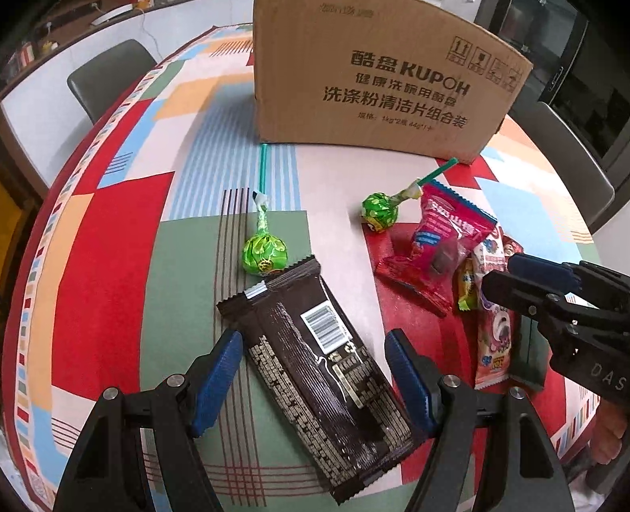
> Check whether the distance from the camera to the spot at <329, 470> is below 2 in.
No
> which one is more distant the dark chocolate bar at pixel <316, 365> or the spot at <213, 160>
spot at <213, 160>
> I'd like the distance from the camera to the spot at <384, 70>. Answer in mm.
137
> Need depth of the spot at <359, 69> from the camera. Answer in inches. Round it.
5
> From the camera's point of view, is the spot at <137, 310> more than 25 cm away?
No
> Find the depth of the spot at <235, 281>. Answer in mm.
141
